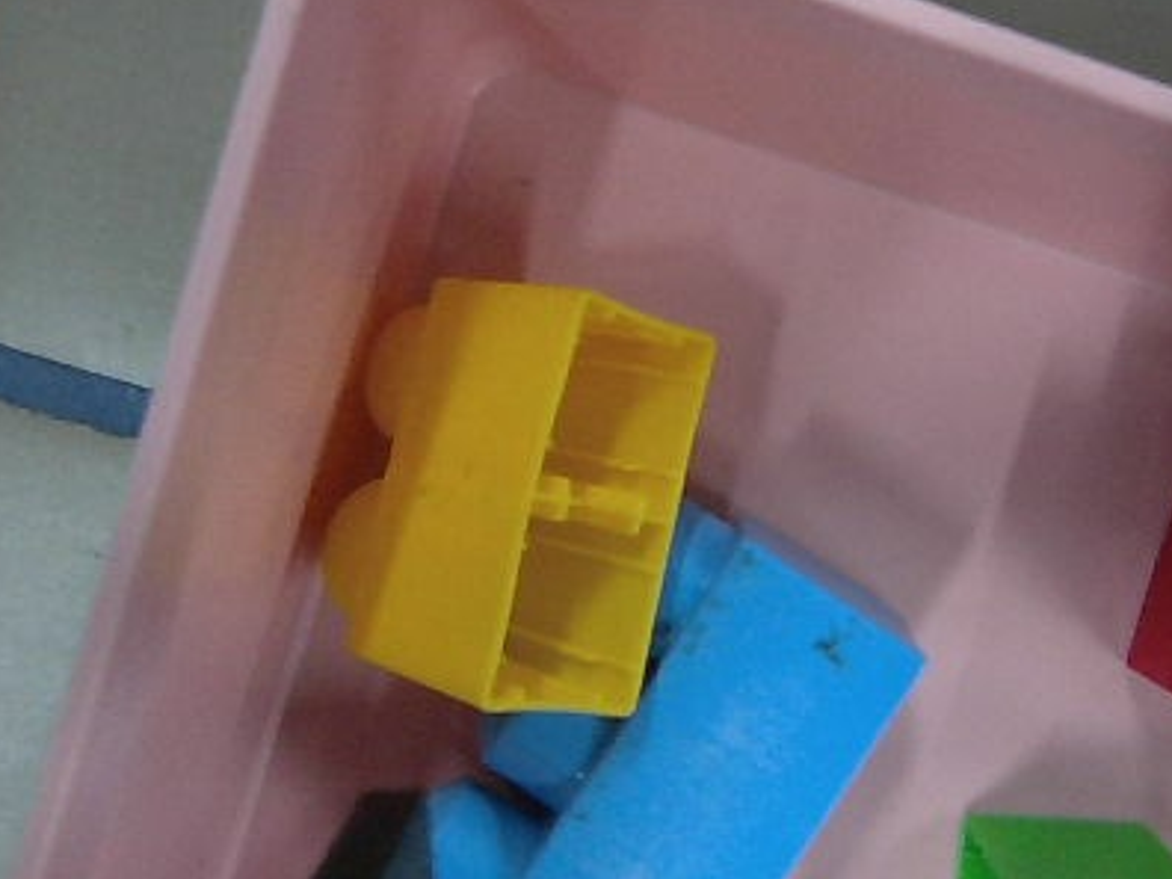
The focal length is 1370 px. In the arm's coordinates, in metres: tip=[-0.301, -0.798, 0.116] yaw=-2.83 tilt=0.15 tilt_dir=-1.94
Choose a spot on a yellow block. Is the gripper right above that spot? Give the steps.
Yellow block: pixel (492, 572)
Going straight down, the gripper lands at: (778, 656)
Error right in the image ≈ -0.046 m
Error up in the image ≈ 0.021 m
Image right, in the arm's axes = (cos(yaw), sin(yaw)) = (cos(-2.83), sin(-2.83)) = (-0.952, -0.307)
Image up, in the arm's axes = (-sin(yaw), cos(yaw)) = (0.307, -0.952)
Move = error right × image right + error up × image up = -0.046 × (-0.952, -0.307) + 0.021 × (0.307, -0.952) = (0.050, -0.006) m
Goal = tip + move = (-0.301, -0.798) + (0.050, -0.006) = (-0.251, -0.804) m
Length of the move = √(0.050² + (-0.006)²) = 0.050 m
Lined up (within 0.02 m)? 0.050 ≥ 0.02, so no
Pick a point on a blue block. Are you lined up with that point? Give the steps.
Blue block: pixel (770, 699)
Going straight down, the gripper lands at: (778, 656)
Error right in the image ≈ -0.001 m
Error up in the image ≈ -0.007 m
Image right, in the arm's axes = (cos(yaw), sin(yaw)) = (cos(-2.83), sin(-2.83)) = (-0.952, -0.307)
Image up, in the arm's axes = (-sin(yaw), cos(yaw)) = (0.307, -0.952)
Move = error right × image right + error up × image up = -0.001 × (-0.952, -0.307) + (-0.007) × (0.307, -0.952) = (-0.001, 0.007) m
Goal = tip + move = (-0.301, -0.798) + (-0.001, 0.007) = (-0.302, -0.791) m
Length of the move = √((-0.001)² + 0.007²) = 0.007 m
Lined up (within 0.02 m)? 0.007 < 0.02, so yes
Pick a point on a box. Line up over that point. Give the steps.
Box: pixel (992, 270)
Going straight down, the gripper lands at: (778, 656)
Error right in the image ≈ 0.047 m
Error up in the image ≈ 0.067 m
Image right, in the arm's axes = (cos(yaw), sin(yaw)) = (cos(-2.83), sin(-2.83)) = (-0.952, -0.307)
Image up, in the arm's axes = (-sin(yaw), cos(yaw)) = (0.307, -0.952)
Move = error right × image right + error up × image up = 0.047 × (-0.952, -0.307) + 0.067 × (0.307, -0.952) = (-0.024, -0.078) m
Goal = tip + move = (-0.301, -0.798) + (-0.024, -0.078) = (-0.325, -0.876) m
Length of the move = √((-0.024)² + (-0.078)²) = 0.082 m
Lined up to begin with (within 0.02 m)? 0.082 ≥ 0.02, so no
